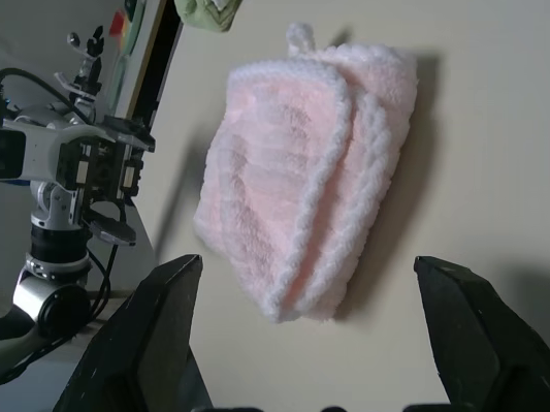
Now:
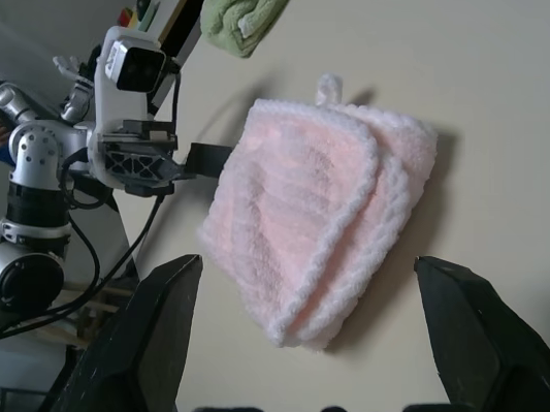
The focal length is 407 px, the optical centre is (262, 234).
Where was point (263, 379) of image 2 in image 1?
[281, 357]
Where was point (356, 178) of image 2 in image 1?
[331, 126]
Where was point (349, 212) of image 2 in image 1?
[326, 164]
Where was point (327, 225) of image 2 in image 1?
[306, 184]
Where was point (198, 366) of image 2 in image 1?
[221, 353]
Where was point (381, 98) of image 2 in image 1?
[357, 35]
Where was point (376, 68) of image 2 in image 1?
[349, 7]
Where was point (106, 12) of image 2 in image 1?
[97, 21]
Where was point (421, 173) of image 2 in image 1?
[402, 106]
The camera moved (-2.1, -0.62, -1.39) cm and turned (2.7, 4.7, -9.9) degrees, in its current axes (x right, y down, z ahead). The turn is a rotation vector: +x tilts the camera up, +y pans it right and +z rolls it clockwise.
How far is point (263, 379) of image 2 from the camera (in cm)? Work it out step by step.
Same point in image 1: (281, 357)
Lens distortion: small
Without the rotation = (281, 357) rotated by (-2.7, -4.7, 9.9) degrees = (224, 377)
Disparity in x = 224 − 263 = -39 px
Pixels from centre = 224 − 262 = -38 px
Depth = (focal length × move right − pixels from centre × move ahead) / disparity = (407 × (-2.1) − (-38) × (-1.39)) / (-39) = (-854.7 − 52.82) / (-39) = -907.52 / (-39) = 23.3 cm
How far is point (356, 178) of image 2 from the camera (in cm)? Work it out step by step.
Same point in image 1: (331, 126)
Lens distortion: small
Without the rotation = (331, 126) rotated by (-2.7, -4.7, 9.9) degrees = (312, 158)
Disparity in x = 312 − 356 = -44 px
Pixels from centre = 312 − 262 = 50 px
Depth = (focal length × move right − pixels from centre × move ahead) / disparity = (407 × (-2.1) − 50 × (-1.39)) / (-44) = (-854.7 − (-69.5)) / (-44) = -785.2 / (-44) = 17.8 cm
